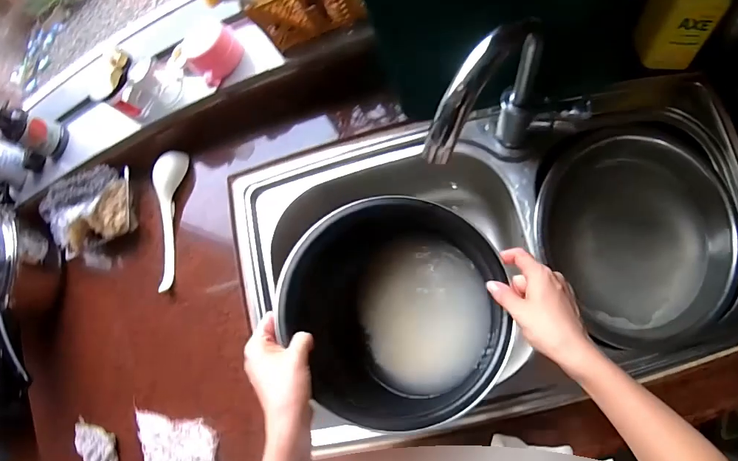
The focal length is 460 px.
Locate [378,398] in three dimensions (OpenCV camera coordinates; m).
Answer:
(0.008, 0.201, 0.520)

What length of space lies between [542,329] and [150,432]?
619mm

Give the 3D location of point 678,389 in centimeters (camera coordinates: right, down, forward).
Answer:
(40.9, 20.3, 47.3)

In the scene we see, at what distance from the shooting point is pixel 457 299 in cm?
50.5

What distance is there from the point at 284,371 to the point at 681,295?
590 millimetres

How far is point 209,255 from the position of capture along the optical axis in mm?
672

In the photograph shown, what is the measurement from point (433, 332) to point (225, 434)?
0.356 m

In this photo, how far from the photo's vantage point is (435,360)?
19.85 inches

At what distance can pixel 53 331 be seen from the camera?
0.728 metres

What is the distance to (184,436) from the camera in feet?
1.990

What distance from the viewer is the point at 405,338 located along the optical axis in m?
0.525

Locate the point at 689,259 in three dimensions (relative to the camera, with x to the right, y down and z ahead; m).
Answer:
(0.504, 0.032, 0.589)

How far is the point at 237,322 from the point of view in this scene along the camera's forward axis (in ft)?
2.072

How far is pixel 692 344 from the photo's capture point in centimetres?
49.3

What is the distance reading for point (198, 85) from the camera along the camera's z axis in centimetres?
64.1
